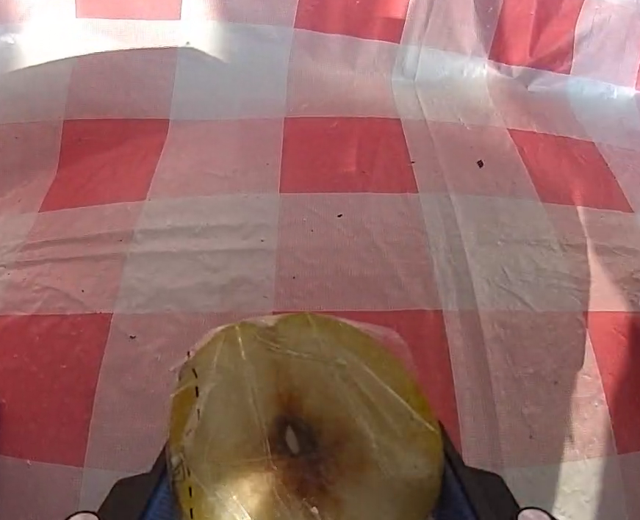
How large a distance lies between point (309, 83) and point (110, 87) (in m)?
0.102

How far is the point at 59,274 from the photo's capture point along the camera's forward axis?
6.30 inches

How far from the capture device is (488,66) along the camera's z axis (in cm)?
23.6

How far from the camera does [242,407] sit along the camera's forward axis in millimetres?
96

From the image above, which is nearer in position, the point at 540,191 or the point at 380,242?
the point at 380,242

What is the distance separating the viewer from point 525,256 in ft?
0.541

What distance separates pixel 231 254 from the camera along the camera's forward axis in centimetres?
16.4

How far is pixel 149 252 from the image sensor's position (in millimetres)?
165

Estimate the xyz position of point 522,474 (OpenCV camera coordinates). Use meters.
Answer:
(0.061, 0.061, 0.114)

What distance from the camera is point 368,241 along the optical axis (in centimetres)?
16.8

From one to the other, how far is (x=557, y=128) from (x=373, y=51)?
109 mm

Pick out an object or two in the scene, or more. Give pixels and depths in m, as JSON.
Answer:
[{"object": "worktop", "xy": [349, 62], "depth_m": 0.226}]

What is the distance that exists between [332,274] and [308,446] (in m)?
0.074

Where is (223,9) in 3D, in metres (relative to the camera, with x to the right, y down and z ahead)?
(-0.047, -0.127, 0.199)

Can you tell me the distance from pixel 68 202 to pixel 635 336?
247 mm

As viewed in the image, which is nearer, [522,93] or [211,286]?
[211,286]

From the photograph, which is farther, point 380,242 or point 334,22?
point 334,22

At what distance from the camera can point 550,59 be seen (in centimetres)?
23.1
